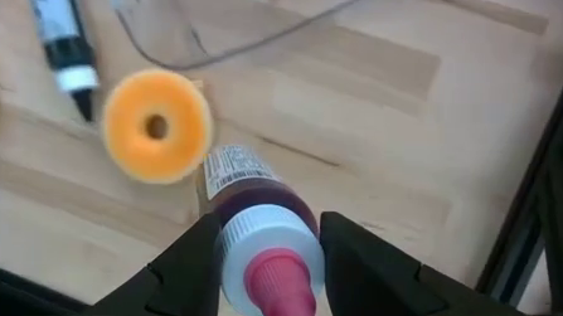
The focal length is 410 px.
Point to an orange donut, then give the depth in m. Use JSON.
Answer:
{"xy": [155, 127], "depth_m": 0.294}

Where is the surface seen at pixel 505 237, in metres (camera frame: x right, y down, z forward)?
(0.159, 0.057, 0.307)

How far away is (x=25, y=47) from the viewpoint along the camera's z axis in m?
0.32

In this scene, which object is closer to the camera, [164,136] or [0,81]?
[164,136]

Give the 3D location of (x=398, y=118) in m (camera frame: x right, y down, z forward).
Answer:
(0.083, -0.028, 0.307)

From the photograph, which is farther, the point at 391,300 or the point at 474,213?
the point at 474,213

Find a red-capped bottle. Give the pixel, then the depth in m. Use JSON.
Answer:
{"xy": [253, 231], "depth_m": 0.102}

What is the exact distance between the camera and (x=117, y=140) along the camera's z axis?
0.29 metres

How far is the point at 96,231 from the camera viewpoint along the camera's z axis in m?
0.33

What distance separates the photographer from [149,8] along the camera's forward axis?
0.31 metres

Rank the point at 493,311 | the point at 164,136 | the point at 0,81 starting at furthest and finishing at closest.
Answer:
the point at 0,81 → the point at 164,136 → the point at 493,311

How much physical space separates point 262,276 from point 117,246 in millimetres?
270

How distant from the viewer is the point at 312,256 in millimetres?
105

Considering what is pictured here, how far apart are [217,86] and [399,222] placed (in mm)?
172

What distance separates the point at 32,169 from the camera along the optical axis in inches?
12.74

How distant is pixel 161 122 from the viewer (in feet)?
0.96

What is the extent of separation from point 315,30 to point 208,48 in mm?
80

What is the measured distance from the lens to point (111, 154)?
29.5 cm

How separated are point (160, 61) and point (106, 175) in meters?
0.10
